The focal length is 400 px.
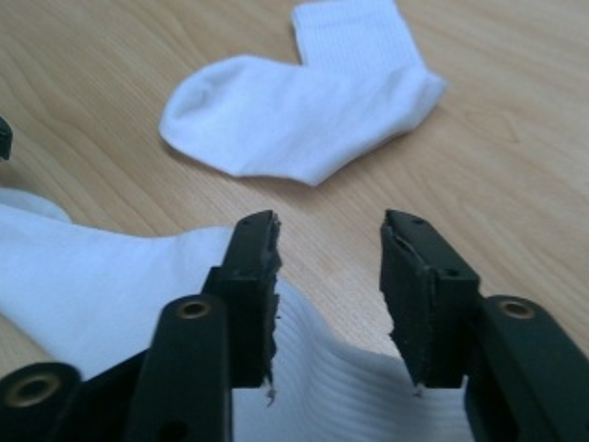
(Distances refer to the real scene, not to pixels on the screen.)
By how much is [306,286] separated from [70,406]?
0.440ft

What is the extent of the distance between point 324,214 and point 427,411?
0.099 metres

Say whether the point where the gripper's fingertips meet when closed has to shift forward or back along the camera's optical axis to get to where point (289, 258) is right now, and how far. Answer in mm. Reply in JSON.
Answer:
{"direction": "forward", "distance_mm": 77}

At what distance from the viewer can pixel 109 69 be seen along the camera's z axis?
0.270 m

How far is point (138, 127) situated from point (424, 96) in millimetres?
165

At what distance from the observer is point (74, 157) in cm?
23.4

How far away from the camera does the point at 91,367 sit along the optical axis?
0.550 feet

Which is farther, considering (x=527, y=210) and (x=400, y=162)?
(x=400, y=162)

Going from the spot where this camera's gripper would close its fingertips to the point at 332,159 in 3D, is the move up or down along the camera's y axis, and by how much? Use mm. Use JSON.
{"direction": "up", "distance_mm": 37}

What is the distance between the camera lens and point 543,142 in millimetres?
207

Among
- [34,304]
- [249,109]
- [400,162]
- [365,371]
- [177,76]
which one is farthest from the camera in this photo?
[177,76]

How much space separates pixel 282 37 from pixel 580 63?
0.182 meters

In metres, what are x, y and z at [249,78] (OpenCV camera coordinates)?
(-0.027, -0.085, 0.239)

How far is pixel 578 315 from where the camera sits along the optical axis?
0.537 feet

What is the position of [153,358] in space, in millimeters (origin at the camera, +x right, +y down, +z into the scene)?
(-21, 20, 59)

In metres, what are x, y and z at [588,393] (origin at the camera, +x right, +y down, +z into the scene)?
(0.038, 0.022, 0.051)

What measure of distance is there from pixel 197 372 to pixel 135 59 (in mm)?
271

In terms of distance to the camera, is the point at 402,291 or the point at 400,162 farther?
the point at 400,162

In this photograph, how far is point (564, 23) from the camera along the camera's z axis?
249 mm

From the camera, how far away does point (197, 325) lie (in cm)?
6.6

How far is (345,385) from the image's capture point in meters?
0.150

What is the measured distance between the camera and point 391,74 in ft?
0.706

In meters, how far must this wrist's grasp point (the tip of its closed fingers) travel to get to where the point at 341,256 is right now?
0.076

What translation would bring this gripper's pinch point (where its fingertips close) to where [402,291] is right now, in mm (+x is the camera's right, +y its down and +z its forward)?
(14, 9, -26)

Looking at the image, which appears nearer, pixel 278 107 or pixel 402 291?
pixel 402 291

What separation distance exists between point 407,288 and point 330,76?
0.176 m

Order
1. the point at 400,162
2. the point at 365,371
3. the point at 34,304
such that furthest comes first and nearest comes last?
1. the point at 400,162
2. the point at 34,304
3. the point at 365,371
